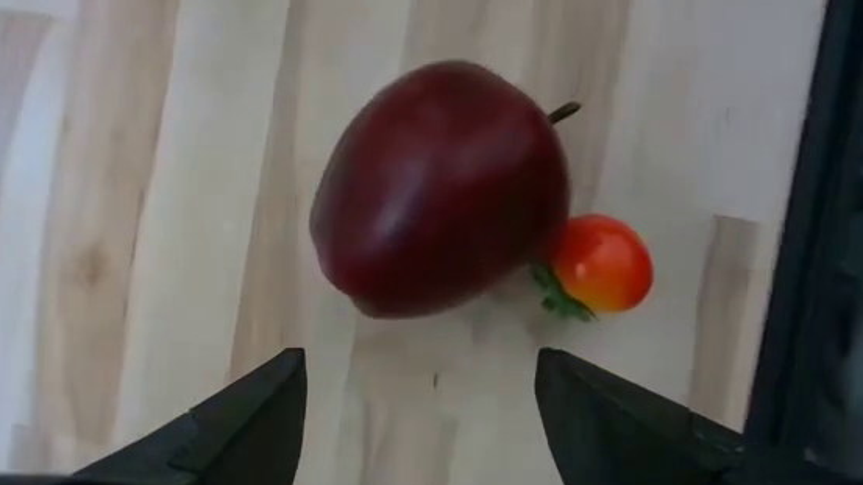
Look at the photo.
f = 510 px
Query: If the apple located at (439, 186) were set centered on the small tomato located at (603, 262), would some of the small tomato located at (603, 262) still show around it when seen from above? Answer in JSON.
Result: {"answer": "no"}
Query: If the photo is trimmed a little at a time from the top, which of the apple located at (439, 186) or the small tomato located at (603, 262) gets cut off first? Answer in JSON.
Result: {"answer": "the apple"}
Query: If the apple located at (439, 186) were pushed straight away from the small tomato located at (603, 262), which way would it move from the camera's view, right or left? Answer in JSON.
Result: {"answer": "left"}
Query: Which way should a wrist camera swing, right or left, to re-center its view from the small tomato located at (603, 262) to the apple located at (439, 186)? Answer in JSON.
Result: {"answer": "left"}
